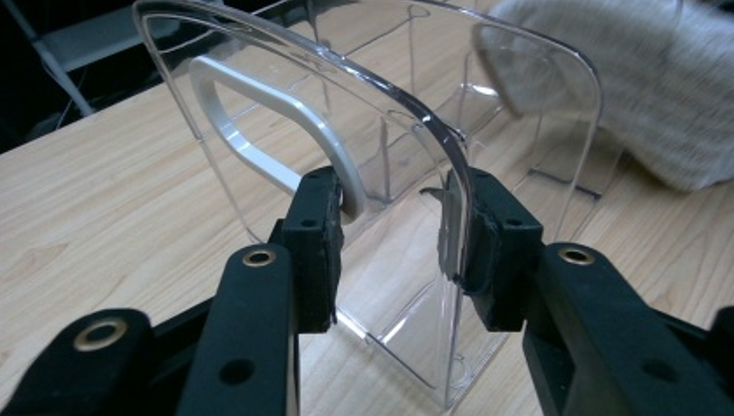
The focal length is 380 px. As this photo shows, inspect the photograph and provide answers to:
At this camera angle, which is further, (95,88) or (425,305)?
(95,88)

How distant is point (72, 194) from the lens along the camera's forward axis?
11.77 inches

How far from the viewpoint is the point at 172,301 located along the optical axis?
217 mm

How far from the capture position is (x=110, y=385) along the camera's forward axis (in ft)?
0.164

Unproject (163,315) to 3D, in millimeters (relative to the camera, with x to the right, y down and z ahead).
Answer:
(-114, 60, 211)

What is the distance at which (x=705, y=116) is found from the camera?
19.6cm

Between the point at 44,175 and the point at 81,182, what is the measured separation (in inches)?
1.72

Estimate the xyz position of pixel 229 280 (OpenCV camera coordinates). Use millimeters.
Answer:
(-25, 13, 70)

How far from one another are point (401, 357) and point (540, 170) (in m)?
0.159

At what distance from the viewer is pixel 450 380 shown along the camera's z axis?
6.51 inches

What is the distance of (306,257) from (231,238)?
181 millimetres

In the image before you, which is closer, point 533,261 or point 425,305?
point 533,261

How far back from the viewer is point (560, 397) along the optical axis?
0.067m

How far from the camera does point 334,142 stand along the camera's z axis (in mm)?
103

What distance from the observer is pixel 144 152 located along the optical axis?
0.328 metres

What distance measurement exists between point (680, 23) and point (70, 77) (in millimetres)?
2122

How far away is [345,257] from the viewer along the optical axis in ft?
0.736

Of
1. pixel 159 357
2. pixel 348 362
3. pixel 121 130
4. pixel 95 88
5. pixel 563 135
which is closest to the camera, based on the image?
pixel 159 357

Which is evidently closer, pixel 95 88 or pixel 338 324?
pixel 338 324

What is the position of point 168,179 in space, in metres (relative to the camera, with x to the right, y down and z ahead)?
(-0.157, -0.023, 0.299)

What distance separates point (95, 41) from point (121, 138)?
5.492 ft

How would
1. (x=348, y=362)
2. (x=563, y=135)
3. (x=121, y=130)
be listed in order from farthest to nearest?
(x=121, y=130), (x=563, y=135), (x=348, y=362)

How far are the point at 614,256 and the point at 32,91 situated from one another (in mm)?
2098
